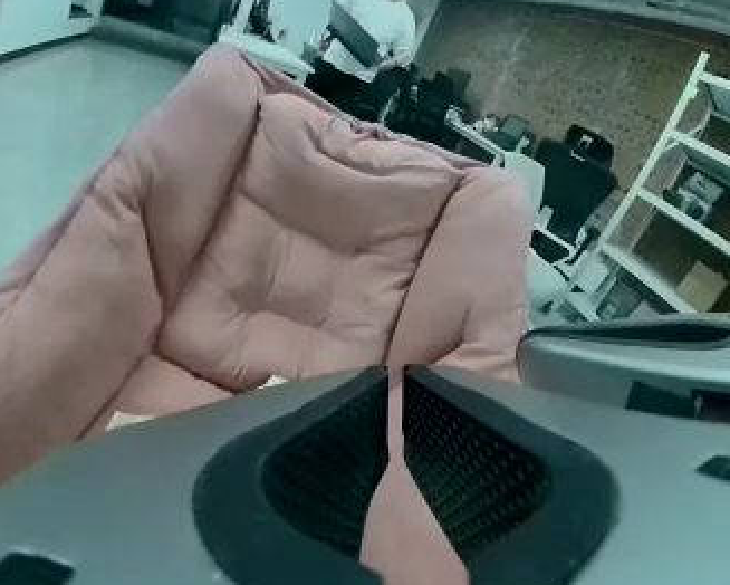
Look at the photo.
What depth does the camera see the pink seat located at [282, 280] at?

0.555 m

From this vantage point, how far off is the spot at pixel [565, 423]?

0.071 m

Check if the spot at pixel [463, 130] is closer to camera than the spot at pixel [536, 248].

no

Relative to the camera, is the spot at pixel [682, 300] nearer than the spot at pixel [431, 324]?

no

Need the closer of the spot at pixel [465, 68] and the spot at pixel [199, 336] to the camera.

the spot at pixel [199, 336]

